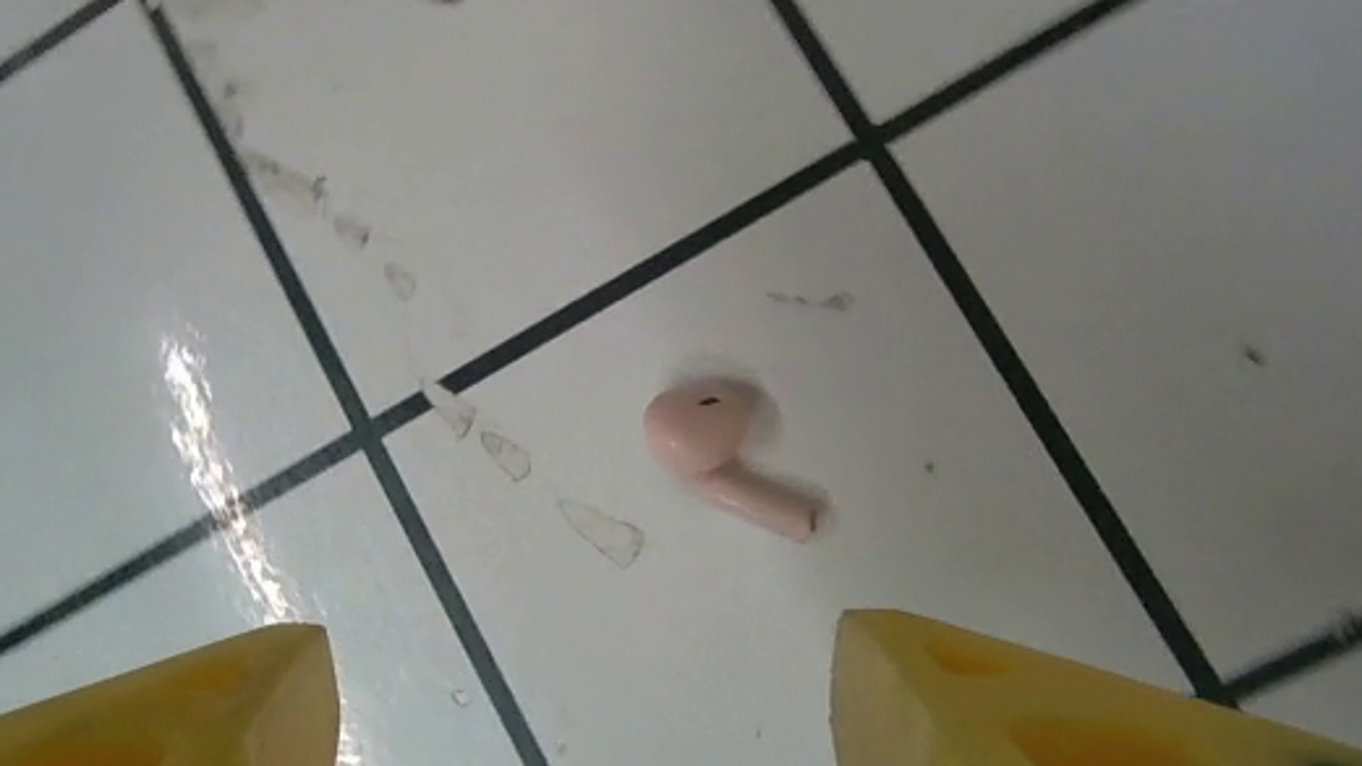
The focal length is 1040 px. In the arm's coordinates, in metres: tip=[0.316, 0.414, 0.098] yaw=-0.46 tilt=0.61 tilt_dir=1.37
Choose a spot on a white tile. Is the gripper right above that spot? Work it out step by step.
White tile: at (670, 673)
Spot straight below the gripper: (662, 557)
Offset right in the image ≈ 0.000 m
Offset up in the image ≈ -0.019 m
Image right, in the arm's axes = (cos(yaw), sin(yaw)) = (cos(-0.46), sin(-0.46)) = (0.896, -0.444)
Image up, in the arm's axes = (-sin(yaw), cos(yaw)) = (0.444, 0.896)
Move = offset right × image right + offset up × image up = 0.000 × (0.896, -0.444) + (-0.019) × (0.444, 0.896) = (-0.008, -0.017) m
Goal = tip + move = (0.316, 0.414) + (-0.008, -0.017) = (0.308, 0.397) m
Length of the move = √((-0.008)² + (-0.017)²) = 0.019 m
Lined up (within 0.02 m)? 0.019 < 0.02, so yes
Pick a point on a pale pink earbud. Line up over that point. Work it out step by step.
Pale pink earbud: at (699, 422)
Spot straight below the gripper: (662, 557)
Offset right in the image ≈ 0.007 m
Offset up in the image ≈ 0.022 m
Image right, in the arm's axes = (cos(yaw), sin(yaw)) = (cos(-0.46), sin(-0.46)) = (0.896, -0.444)
Image up, in the arm's axes = (-sin(yaw), cos(yaw)) = (0.444, 0.896)
Move = offset right × image right + offset up × image up = 0.007 × (0.896, -0.444) + 0.022 × (0.444, 0.896) = (0.016, 0.017) m
Goal = tip + move = (0.316, 0.414) + (0.016, 0.017) = (0.332, 0.431) m
Length of the move = √(0.016² + 0.017²) = 0.023 m
Lined up before the move (within 0.02 m)? 0.023 ≥ 0.02, so no
